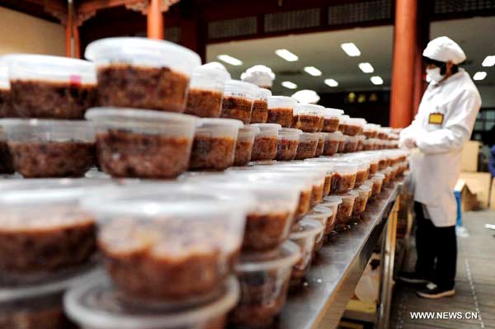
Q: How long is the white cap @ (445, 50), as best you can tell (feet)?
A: 0.8
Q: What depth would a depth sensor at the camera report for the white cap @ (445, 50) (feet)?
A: 12.1
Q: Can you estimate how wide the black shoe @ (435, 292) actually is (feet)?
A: 0.3
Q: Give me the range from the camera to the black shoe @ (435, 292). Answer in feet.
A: 12.4
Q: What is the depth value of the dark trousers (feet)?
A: 12.9
